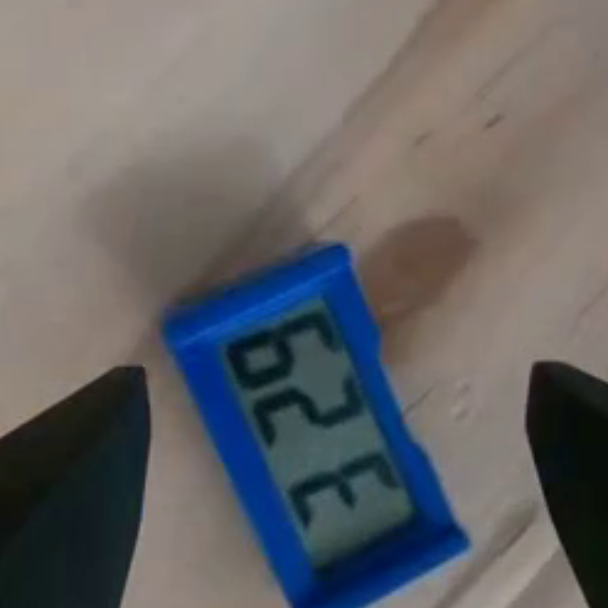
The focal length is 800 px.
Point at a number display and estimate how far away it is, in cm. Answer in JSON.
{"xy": [313, 436], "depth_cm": 14.1}
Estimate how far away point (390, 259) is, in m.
0.156
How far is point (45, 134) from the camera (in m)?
0.142
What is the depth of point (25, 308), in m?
0.142
